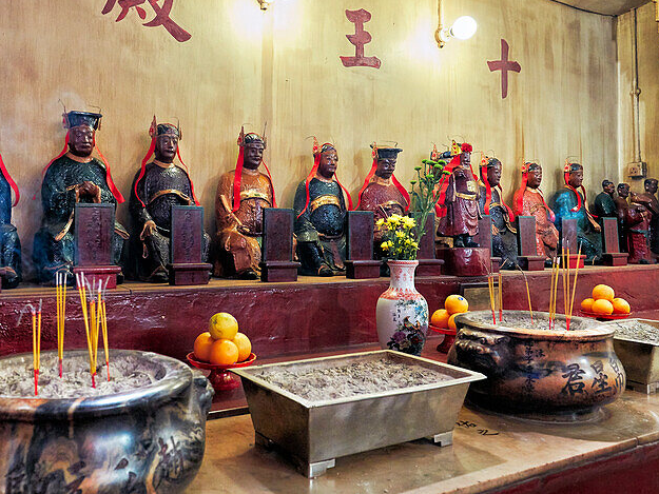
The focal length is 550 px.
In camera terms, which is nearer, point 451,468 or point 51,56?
point 451,468

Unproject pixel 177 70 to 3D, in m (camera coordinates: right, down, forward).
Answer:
(-0.95, -1.11, 3.27)

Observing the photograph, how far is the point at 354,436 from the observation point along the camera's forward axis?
4.95 feet

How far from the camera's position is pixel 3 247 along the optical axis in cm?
238

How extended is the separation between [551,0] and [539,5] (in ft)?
0.65

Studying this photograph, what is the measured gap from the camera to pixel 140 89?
314cm

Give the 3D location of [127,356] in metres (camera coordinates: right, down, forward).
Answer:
(-0.55, 0.30, 1.44)

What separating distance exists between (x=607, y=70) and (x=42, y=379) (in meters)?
5.97

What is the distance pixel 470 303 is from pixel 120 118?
7.54 feet

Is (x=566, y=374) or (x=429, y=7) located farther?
(x=429, y=7)

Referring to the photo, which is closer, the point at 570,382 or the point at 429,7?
the point at 570,382

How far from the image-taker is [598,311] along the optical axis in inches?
124

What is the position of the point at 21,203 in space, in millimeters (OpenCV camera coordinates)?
(-1669, -233, 2767)

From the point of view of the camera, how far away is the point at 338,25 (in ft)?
13.1

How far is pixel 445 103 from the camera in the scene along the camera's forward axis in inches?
180

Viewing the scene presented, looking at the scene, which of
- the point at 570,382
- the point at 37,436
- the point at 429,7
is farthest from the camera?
the point at 429,7

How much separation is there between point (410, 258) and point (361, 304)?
0.51m

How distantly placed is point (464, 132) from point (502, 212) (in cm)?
72

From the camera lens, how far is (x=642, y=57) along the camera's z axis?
5598mm

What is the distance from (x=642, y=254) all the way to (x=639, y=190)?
0.78 metres

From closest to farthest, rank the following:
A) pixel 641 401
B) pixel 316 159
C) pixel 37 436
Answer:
pixel 37 436
pixel 641 401
pixel 316 159

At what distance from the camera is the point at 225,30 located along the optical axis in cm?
346

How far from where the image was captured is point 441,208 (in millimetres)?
3959
